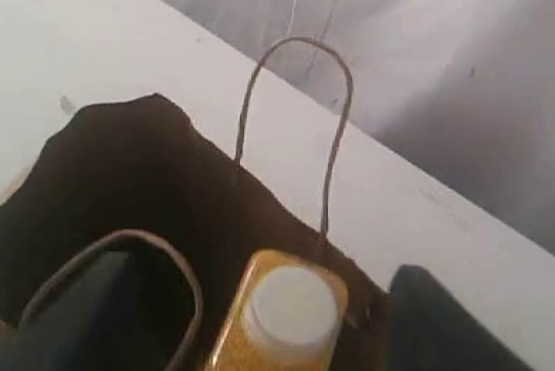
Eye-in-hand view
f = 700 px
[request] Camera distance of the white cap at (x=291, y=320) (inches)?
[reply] Approx. 12.4 in
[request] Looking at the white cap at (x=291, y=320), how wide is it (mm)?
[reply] Approx. 43 mm
